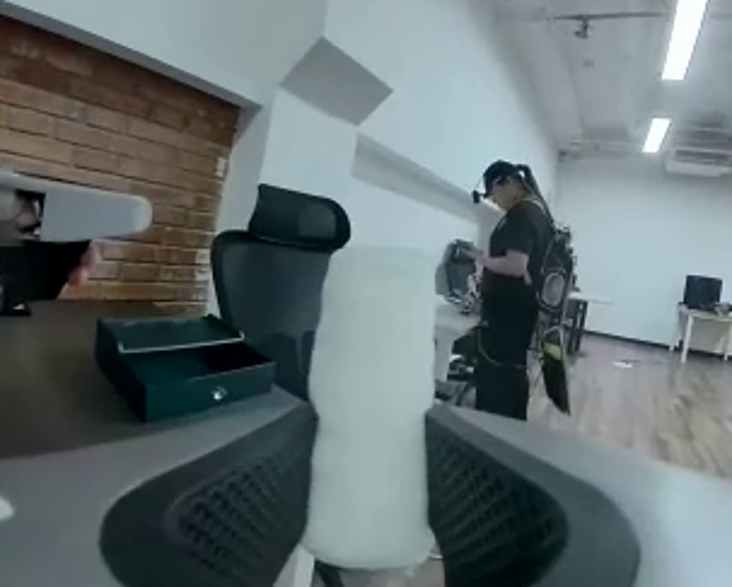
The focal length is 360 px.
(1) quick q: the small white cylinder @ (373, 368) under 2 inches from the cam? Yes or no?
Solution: no
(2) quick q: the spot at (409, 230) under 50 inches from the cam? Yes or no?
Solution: no
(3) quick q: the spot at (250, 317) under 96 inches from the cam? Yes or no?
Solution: yes
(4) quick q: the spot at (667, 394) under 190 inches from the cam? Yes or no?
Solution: yes
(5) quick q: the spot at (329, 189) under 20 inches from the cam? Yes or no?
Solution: no
